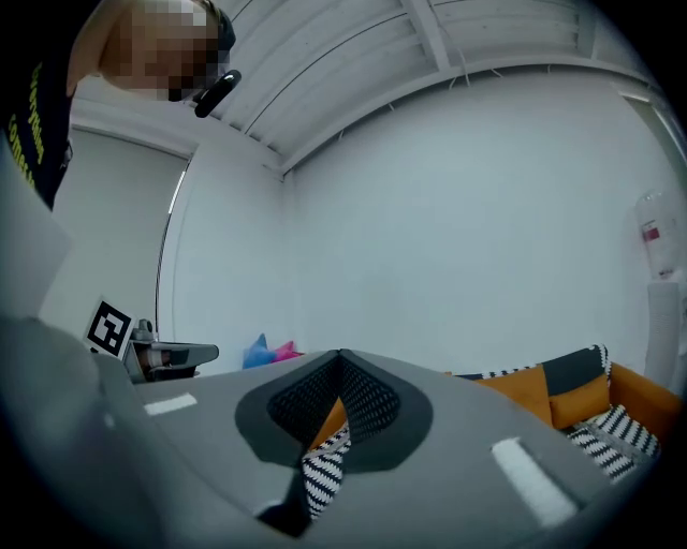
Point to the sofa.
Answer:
(585, 402)

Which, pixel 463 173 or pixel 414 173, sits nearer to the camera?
pixel 463 173

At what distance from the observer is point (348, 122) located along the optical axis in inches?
47.45

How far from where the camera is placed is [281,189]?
1.704 m

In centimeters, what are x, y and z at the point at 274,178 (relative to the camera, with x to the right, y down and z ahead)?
(-80.3, -109.1, 164.5)

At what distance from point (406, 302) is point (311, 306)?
78.9 cm

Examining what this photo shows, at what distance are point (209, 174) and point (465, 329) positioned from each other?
221.2 cm

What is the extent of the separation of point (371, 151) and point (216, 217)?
1423mm

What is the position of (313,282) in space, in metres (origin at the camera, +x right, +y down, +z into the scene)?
(-0.255, 0.089, 1.381)

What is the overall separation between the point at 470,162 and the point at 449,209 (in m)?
0.378

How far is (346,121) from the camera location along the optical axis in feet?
3.914

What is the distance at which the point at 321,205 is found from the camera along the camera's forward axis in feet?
4.748

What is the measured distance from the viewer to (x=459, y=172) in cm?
79.3

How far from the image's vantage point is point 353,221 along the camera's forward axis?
121.7 cm

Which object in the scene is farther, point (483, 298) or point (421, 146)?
point (421, 146)

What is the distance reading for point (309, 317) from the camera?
1366 mm

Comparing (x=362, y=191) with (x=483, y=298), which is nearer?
(x=483, y=298)

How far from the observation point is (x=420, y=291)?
2.914 feet
